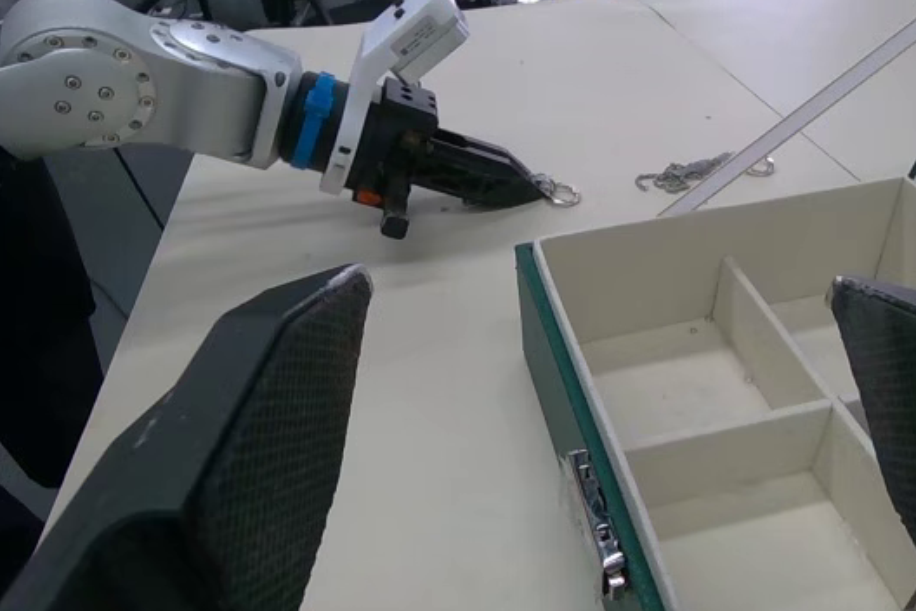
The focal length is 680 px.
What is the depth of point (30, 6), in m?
0.283
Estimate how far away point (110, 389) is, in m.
0.285
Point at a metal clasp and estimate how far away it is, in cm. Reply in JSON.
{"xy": [592, 516], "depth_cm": 16.9}
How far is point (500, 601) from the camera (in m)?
0.206
